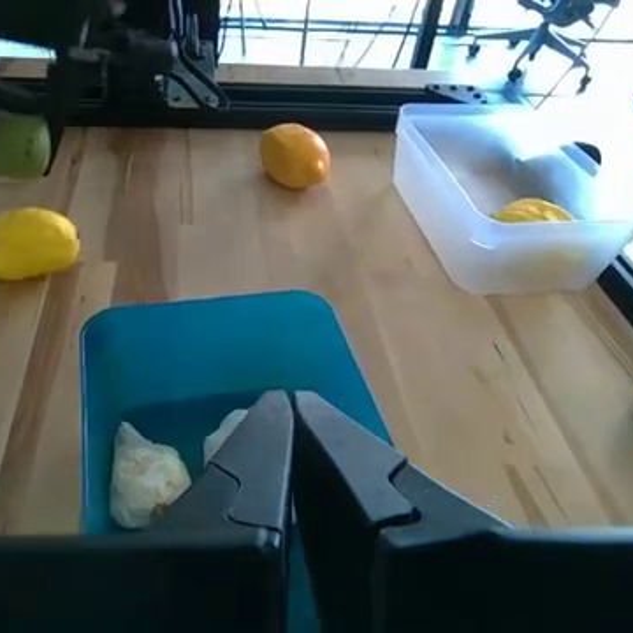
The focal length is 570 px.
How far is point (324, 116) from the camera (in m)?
0.59
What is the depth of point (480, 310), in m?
0.40
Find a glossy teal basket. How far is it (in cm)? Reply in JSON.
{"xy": [185, 359], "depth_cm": 30.9}
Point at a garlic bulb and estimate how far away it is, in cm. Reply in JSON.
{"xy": [150, 484], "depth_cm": 24.6}
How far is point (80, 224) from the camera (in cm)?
44.7
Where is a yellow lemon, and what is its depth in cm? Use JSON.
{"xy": [29, 245], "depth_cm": 38.1}
